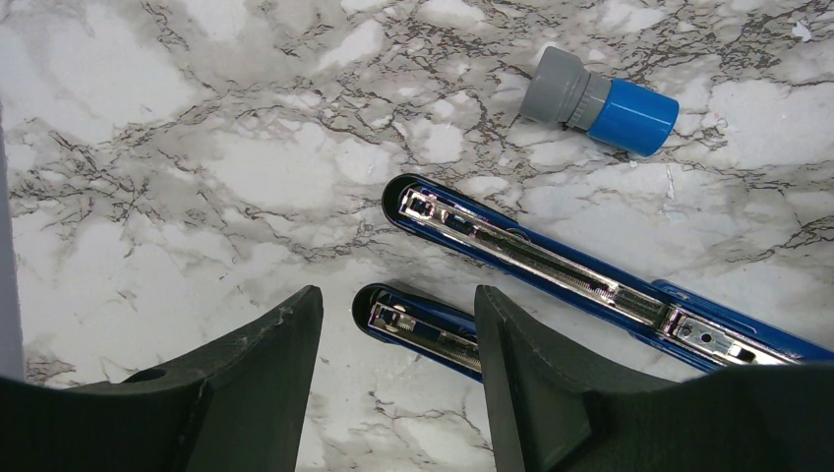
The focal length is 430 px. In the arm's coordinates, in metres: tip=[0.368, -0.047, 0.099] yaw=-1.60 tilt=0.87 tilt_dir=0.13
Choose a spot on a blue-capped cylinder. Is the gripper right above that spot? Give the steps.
Blue-capped cylinder: at (624, 113)
Spot straight below the gripper: (435, 273)
Error right in the image: about 0.089 m
Error up in the image: about 0.074 m
Image right, in the arm's axes = (cos(yaw), sin(yaw)) = (cos(-1.60), sin(-1.60)) = (-0.029, -1.000)
Image up, in the arm's axes = (-sin(yaw), cos(yaw)) = (1.000, -0.029)
Move = error right * image right + error up * image up = 0.089 * (-0.029, -1.000) + 0.074 * (1.000, -0.029) = (0.071, -0.091) m
Goal = tip + move = (0.368, -0.047) + (0.071, -0.091) = (0.439, -0.138) m
Distance to move = sqrt(0.071^2 + (-0.091)^2) = 0.115 m
Lined up (within 0.02 m)? 0.115 >= 0.02, so no
